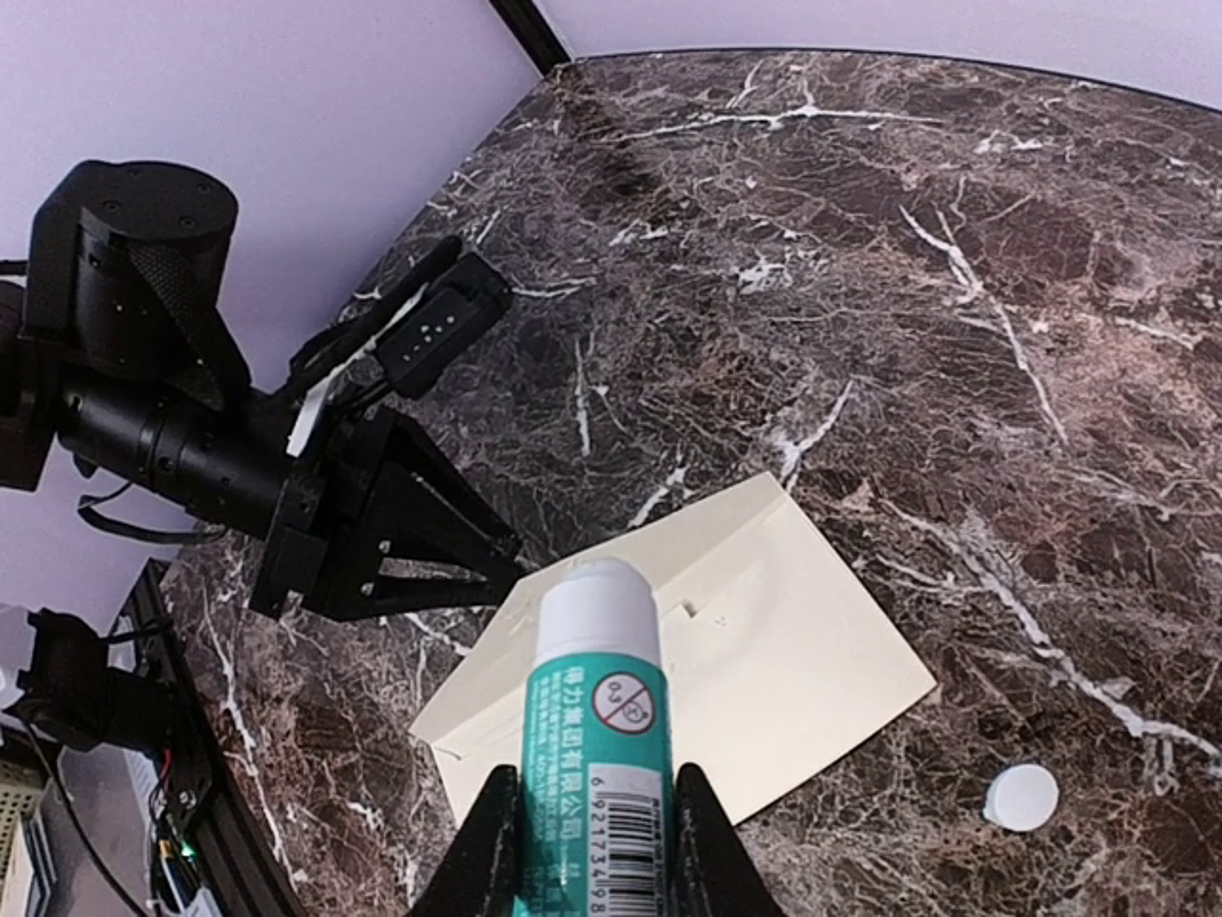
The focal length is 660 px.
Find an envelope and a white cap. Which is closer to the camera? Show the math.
Envelope: pixel (787, 663), depth ~ 25.0 cm
White cap: pixel (604, 610), depth ~ 9.6 cm
Comparison: 9.6 < 25.0
Closer to the camera: white cap
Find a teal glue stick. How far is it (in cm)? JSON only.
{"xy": [596, 740], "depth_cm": 8.1}
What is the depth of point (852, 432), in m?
0.28
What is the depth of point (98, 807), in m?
0.44
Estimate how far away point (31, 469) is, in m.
0.19
